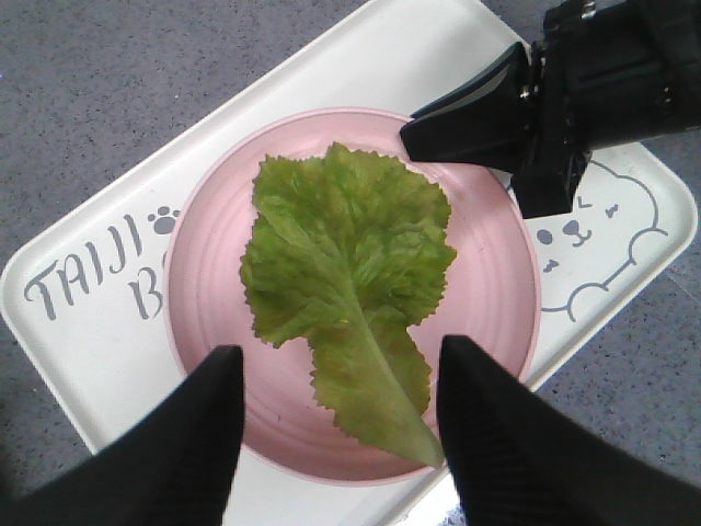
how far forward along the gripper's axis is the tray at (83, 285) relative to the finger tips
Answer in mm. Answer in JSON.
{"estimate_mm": 208}
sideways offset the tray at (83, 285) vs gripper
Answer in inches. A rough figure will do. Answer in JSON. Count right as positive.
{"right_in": -6}
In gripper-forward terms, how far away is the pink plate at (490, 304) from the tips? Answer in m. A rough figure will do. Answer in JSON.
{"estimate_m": 0.18}
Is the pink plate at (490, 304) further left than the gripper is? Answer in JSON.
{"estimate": false}
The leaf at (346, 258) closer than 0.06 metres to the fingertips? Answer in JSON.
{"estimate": false}
